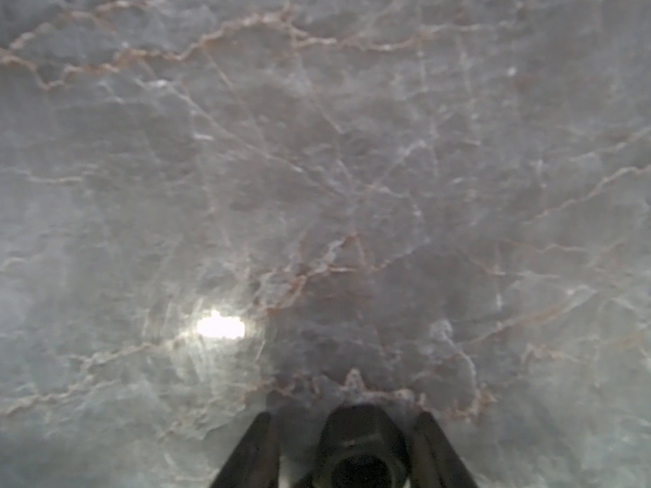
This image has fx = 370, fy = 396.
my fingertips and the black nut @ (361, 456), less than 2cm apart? yes
